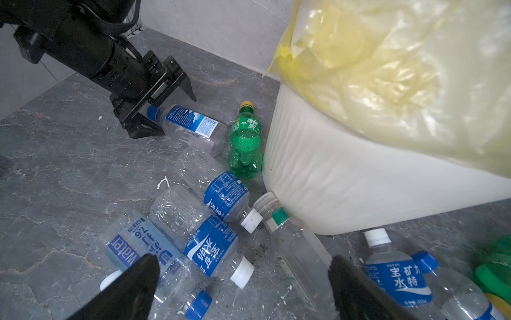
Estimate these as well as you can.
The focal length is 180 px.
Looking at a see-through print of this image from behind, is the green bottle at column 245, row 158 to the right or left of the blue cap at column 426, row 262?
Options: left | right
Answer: right
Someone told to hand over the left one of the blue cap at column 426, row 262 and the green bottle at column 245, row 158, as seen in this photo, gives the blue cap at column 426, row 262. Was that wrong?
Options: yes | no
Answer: yes
